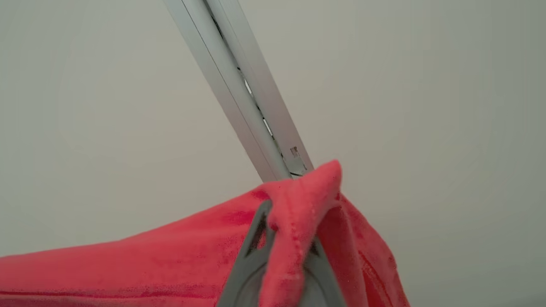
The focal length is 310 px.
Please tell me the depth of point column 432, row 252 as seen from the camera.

~0.415 metres

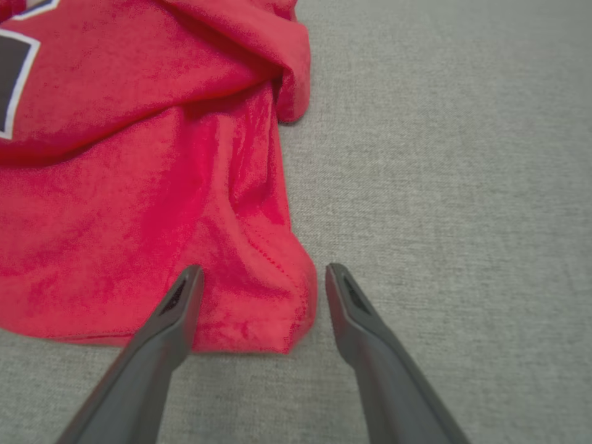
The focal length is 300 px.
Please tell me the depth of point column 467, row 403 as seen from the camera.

~0.098 metres

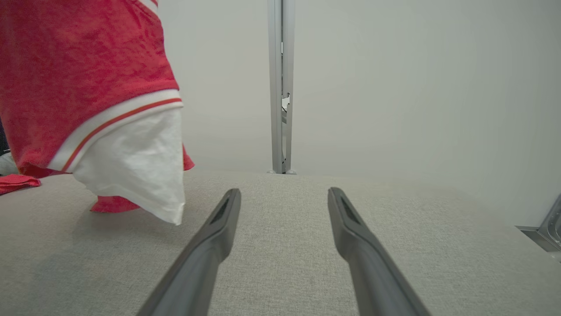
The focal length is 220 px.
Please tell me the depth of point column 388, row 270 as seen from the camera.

~0.063 metres

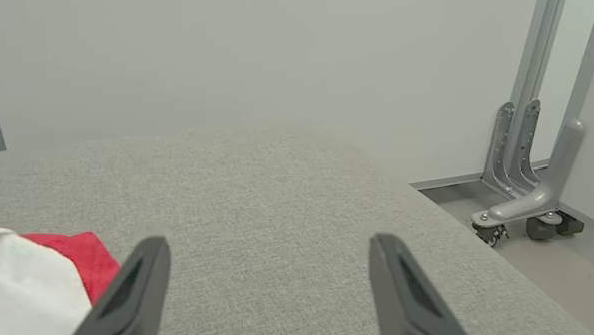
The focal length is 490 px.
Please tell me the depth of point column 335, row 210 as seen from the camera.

~0.395 metres

